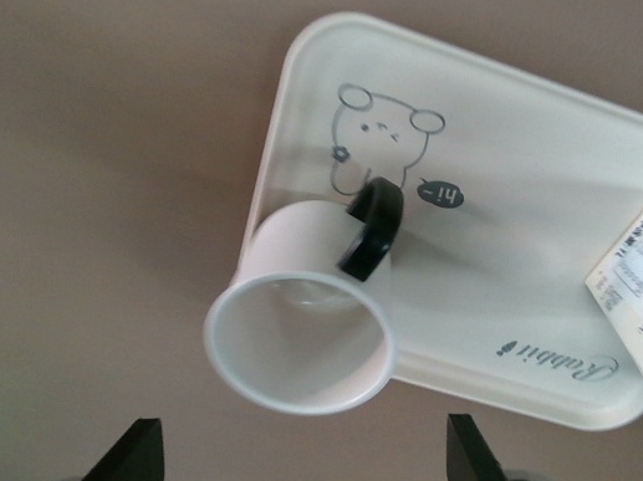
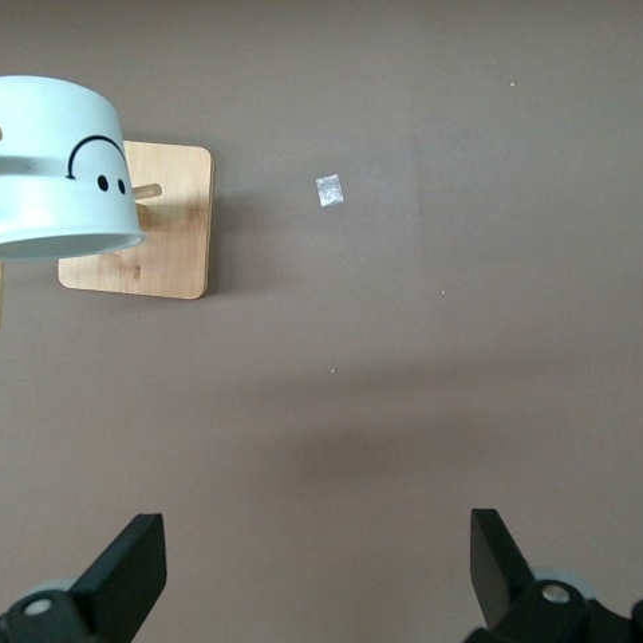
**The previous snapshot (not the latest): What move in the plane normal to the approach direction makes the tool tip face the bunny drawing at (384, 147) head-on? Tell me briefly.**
3.6 cm right and 10.8 cm up, then it's aligned.

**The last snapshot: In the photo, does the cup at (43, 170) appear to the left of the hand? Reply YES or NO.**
YES

